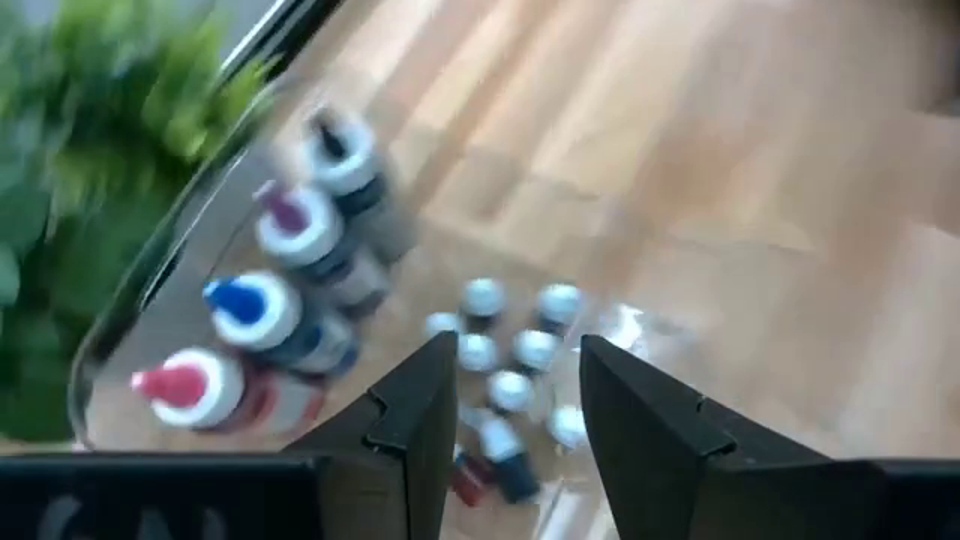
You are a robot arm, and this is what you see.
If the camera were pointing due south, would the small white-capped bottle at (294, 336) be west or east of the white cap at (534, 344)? east
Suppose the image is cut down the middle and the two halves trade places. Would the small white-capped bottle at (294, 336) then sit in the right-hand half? yes
